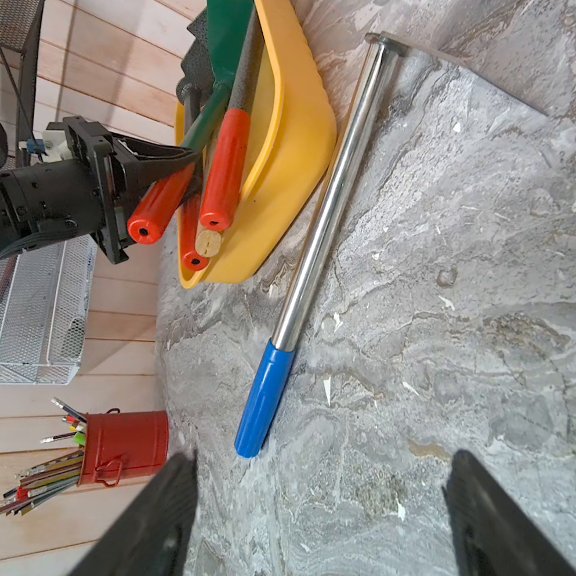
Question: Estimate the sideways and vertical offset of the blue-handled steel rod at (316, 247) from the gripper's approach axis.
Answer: 0.3 in to the left / 2.0 in down

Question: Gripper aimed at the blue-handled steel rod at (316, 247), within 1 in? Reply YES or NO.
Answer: NO

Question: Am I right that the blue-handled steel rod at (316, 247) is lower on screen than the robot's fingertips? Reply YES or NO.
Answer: NO

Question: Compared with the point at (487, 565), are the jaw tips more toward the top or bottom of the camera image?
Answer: top

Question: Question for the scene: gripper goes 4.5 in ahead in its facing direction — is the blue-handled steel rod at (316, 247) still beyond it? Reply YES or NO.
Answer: YES

